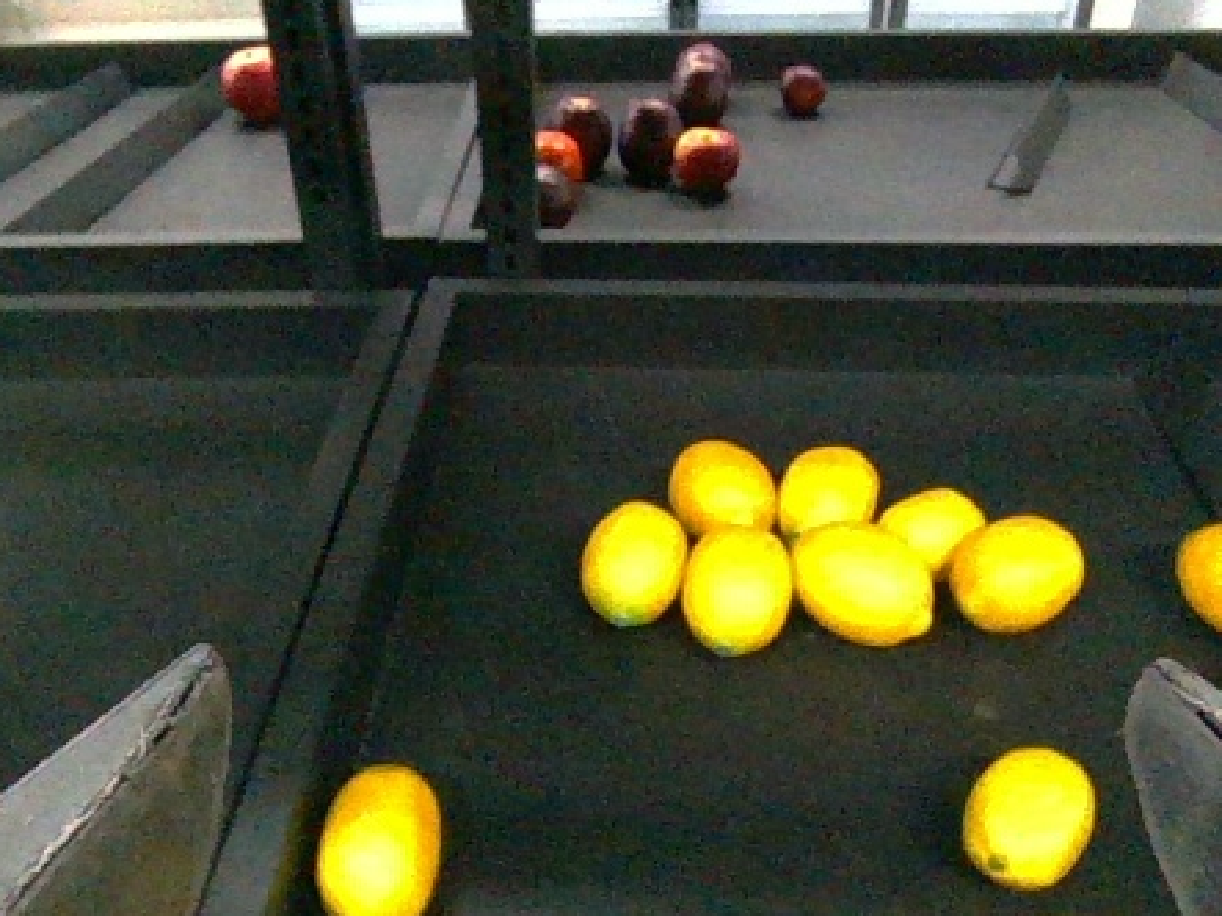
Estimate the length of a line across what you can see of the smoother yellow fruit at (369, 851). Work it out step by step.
Physical size ≈ 5.6 cm
Edges: (318, 851), (439, 851)
Apparent size = 439 - 318 = 121 px
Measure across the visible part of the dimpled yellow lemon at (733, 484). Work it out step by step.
Physical size ≈ 7.0 cm
Edges: (668, 490), (772, 481)
Apparent size = √((772 - 668)² + (490 - 481)²) = 104 px
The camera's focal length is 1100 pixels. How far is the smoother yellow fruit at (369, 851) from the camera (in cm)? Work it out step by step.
Distance = focal length · physical size / apparent size = 1100 · 5.6 / 121 = 50.9 cm
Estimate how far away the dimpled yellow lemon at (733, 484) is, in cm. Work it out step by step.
Distance = focal length · physical size / apparent size = 1100 · 7.0 / 104 = 74.0 cm
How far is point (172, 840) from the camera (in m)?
0.09
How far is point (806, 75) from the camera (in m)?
1.41
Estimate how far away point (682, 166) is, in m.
1.22
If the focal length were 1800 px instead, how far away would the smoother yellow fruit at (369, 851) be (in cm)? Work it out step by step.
Distance = focal length · physical size / apparent size = 1800 · 5.6 / 121 = 83.3 cm
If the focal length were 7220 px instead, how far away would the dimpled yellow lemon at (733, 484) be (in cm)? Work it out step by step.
Distance = focal length · physical size / apparent size = 7220 · 7.0 / 104 = 486.0 cm
